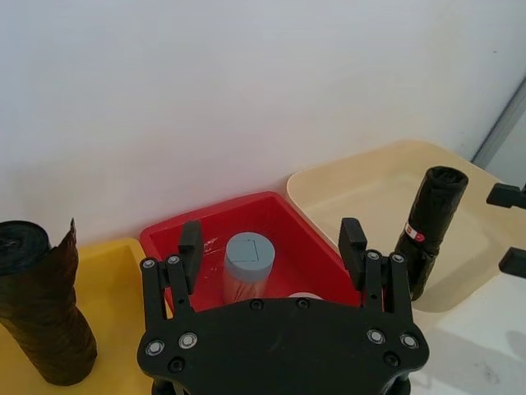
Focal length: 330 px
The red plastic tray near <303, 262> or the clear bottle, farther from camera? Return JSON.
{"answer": "red plastic tray"}
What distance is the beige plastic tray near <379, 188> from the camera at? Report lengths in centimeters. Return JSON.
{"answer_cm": 58.0}
